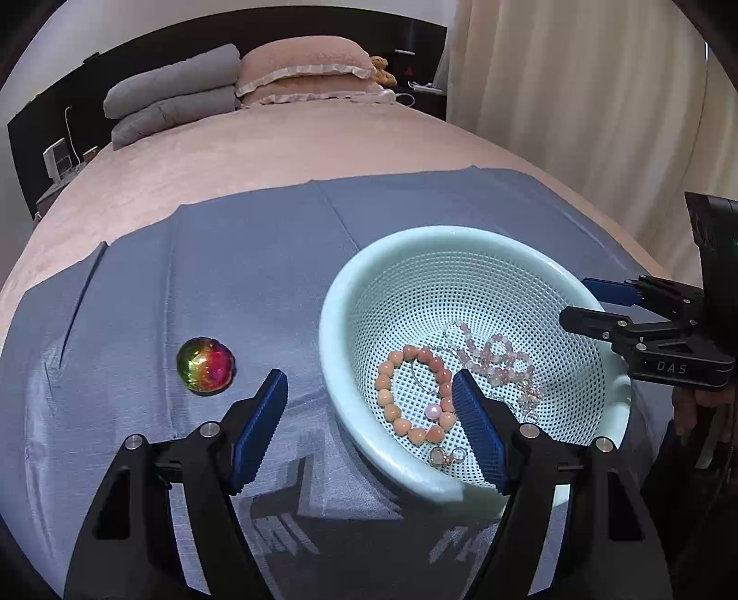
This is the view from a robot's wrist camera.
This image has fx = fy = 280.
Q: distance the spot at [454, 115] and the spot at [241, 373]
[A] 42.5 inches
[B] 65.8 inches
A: [B]
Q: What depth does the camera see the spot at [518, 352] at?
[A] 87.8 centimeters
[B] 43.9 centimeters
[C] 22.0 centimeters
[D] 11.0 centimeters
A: [C]
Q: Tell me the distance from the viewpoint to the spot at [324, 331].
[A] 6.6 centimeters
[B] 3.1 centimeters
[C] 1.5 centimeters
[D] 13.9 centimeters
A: [D]
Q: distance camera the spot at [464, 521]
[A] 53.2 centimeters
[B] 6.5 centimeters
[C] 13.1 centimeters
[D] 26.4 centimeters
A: [C]
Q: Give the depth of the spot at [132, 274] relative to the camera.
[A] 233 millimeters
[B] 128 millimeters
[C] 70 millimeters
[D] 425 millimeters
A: [A]
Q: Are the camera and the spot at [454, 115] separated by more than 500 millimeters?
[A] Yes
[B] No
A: [A]
